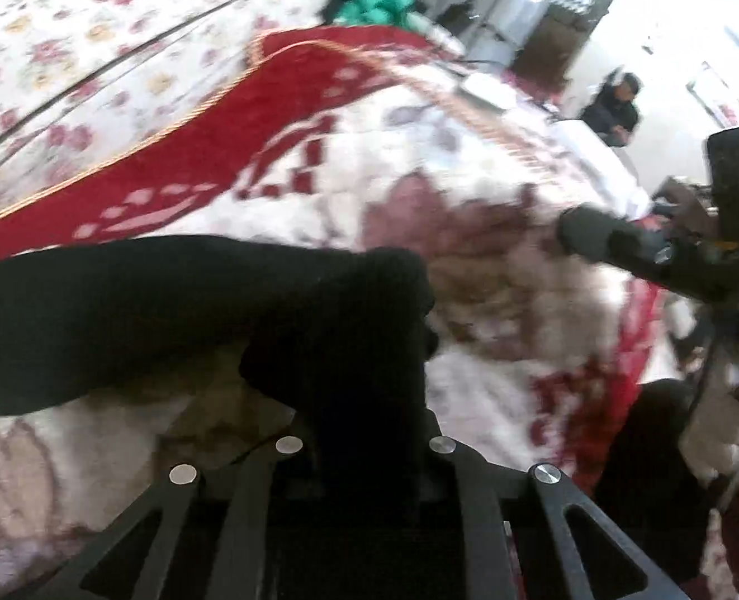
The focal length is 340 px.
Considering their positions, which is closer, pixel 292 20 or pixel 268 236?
pixel 268 236

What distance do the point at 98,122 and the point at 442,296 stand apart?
0.354m

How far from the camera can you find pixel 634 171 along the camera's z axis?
2345 mm

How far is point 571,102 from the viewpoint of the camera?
261.7cm

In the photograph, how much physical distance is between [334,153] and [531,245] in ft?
0.614

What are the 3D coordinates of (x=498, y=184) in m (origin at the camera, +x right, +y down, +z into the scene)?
(0.108, -0.096, 0.262)

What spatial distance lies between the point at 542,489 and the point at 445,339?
0.596 feet

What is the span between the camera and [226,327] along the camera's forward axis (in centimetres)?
15.6

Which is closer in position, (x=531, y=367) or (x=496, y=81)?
(x=531, y=367)

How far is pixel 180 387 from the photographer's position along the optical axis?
14.1 cm

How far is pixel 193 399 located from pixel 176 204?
17.3 cm

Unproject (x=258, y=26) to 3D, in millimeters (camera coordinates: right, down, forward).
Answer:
(-131, -330, 302)

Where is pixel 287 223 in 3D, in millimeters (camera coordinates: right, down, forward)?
(-66, -61, 267)

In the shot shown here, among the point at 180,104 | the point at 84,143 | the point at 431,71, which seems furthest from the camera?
the point at 431,71

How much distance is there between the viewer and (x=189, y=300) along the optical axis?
14.1 centimetres

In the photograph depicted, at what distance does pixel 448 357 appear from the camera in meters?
0.233

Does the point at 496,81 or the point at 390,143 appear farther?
the point at 496,81

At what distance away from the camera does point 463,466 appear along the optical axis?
0.076 meters

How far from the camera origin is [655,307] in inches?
9.68

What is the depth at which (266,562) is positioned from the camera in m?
0.047

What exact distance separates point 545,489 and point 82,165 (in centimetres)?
39.0

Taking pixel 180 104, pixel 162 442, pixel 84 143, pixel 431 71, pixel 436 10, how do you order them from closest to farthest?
pixel 162 442, pixel 84 143, pixel 180 104, pixel 431 71, pixel 436 10

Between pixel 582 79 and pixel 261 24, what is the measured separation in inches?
139.73
